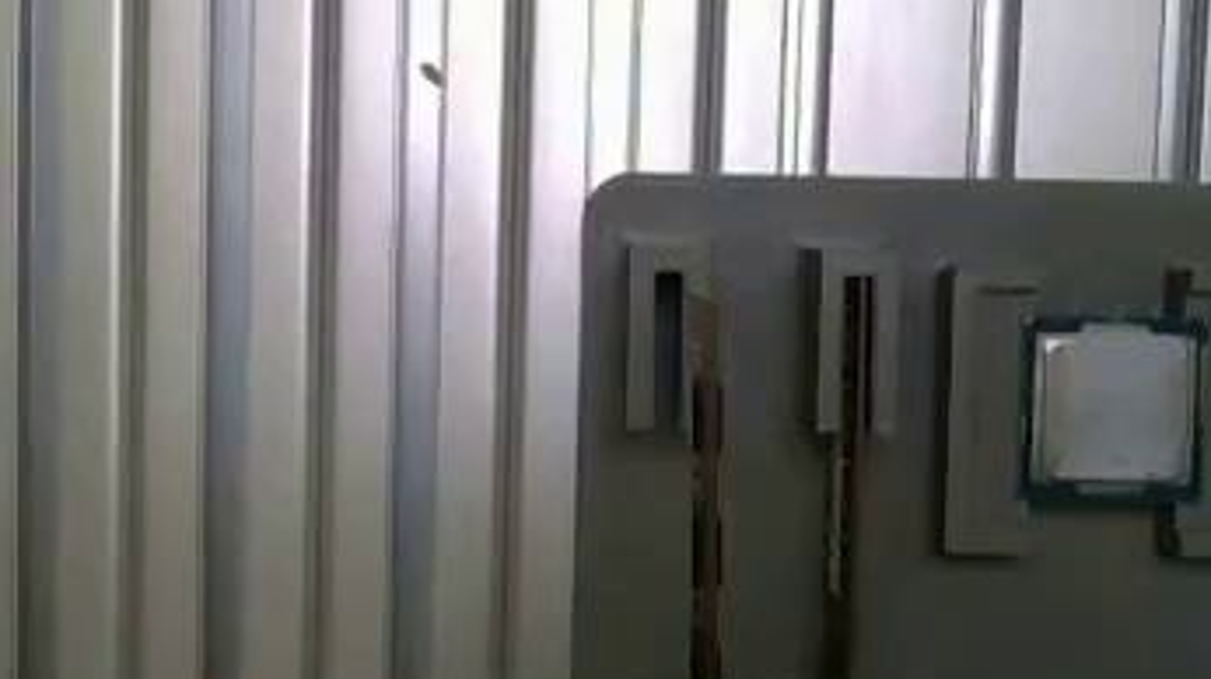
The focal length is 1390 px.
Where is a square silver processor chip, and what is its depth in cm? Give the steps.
Position in the image: (1114, 383)
Opposite edges: (1111, 499), (1116, 324)
Span in pixels = √((1116 - 1111)² + (499 - 324)²) = 175 px
Physical span ≈ 3.5 cm
Distance from the camera = focal length · physical span / span in pixels = 1390 · 3.5 / 175 = 27.8 cm
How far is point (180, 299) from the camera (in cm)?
28.7
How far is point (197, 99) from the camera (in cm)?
28.5
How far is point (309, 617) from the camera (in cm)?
29.2
